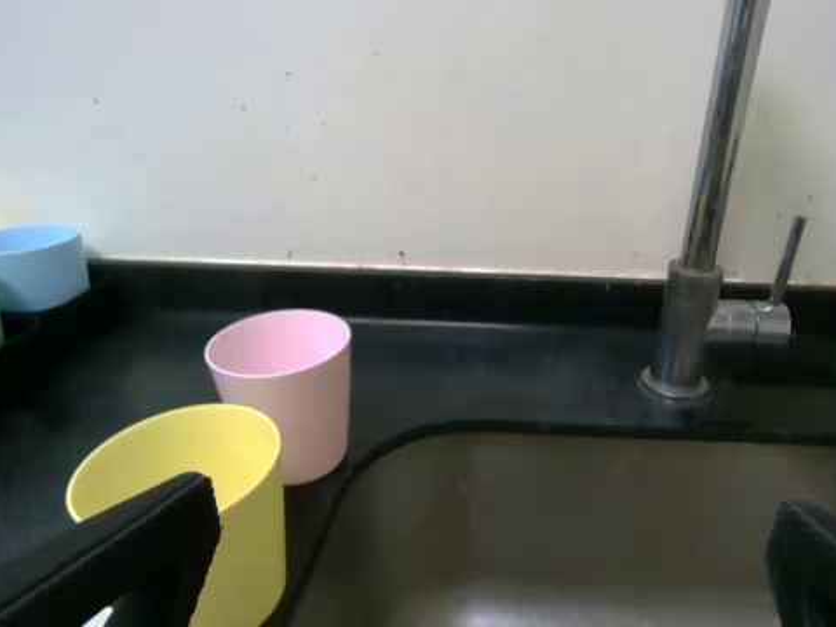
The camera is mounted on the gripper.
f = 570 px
Prompt: Which object has the larger distance to the gripper's fingertips, the tap seen at (713,209) or the yellow cup seen at (248,549)?
Response: the tap

Prompt: Left or right: which way does the tap seen at (713,209) travel to reach the pink cup seen at (283,392) in this shot?
Response: left

Prompt: Which way does the pink cup seen at (283,392) have to go in the picture to reach the tap seen at (713,209)? Up or down?
Response: up

Prompt: If the gripper travels 30 centimetres the way it's pointing, do its fingertips stop short of the point level with the pink cup seen at (283,392)? Reply YES or NO.
Response: NO

